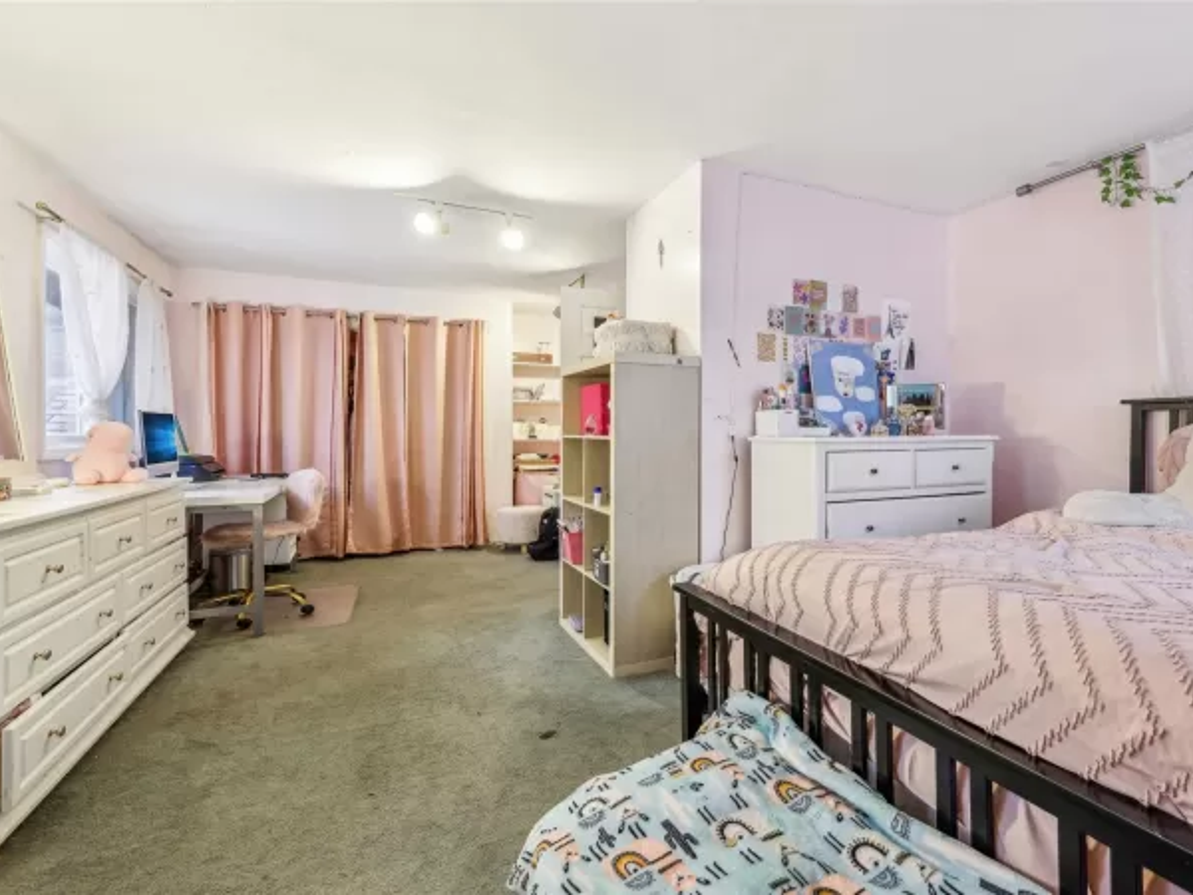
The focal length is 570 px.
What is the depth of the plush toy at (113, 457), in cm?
233.4
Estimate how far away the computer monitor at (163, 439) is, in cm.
335.7
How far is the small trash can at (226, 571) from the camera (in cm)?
364.6
